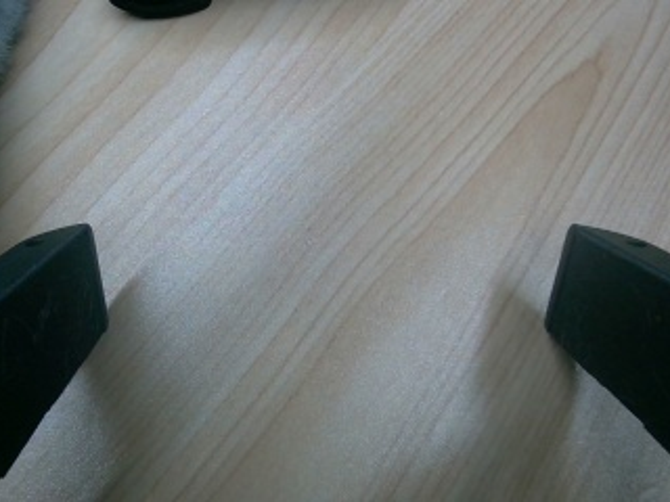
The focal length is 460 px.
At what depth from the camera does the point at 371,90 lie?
12.0cm

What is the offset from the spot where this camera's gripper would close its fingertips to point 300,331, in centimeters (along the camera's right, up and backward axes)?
(-0.7, -1.5, 1.7)

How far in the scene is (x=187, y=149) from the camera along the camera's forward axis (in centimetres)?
10.9

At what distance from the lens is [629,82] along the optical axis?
129 millimetres

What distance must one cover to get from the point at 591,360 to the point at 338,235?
0.176ft

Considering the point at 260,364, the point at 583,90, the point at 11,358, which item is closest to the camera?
the point at 11,358

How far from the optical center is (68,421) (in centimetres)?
8.4

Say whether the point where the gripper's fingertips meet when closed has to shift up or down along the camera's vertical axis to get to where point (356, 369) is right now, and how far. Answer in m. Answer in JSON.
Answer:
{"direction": "down", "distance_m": 0.022}

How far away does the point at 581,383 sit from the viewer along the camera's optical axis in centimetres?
9.7

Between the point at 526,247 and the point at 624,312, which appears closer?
the point at 624,312

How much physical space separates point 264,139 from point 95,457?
79 millimetres

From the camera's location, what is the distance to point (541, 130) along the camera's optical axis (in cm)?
12.0

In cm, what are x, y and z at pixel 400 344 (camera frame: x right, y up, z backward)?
(1.4, -1.9, -9.6)

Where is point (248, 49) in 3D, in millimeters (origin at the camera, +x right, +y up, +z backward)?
(-24, 55, -123)

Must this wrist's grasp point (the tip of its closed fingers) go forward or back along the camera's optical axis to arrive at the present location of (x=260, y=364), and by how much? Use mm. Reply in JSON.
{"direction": "back", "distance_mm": 20}

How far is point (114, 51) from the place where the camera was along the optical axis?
0.390 feet

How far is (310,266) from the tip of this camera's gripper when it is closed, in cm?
1.3

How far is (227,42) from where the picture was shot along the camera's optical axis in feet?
0.403

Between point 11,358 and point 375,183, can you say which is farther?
point 375,183

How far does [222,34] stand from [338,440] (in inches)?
4.26

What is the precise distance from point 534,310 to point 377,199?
0.137 ft

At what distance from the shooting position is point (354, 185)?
10.9cm

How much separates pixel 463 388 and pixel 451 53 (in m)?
0.089

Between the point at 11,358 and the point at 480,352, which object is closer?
the point at 11,358

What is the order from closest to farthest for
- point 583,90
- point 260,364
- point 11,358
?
point 11,358 → point 260,364 → point 583,90

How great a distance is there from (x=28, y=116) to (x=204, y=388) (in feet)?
0.273

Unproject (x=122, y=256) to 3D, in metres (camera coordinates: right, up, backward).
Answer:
(-0.047, -0.001, -0.097)
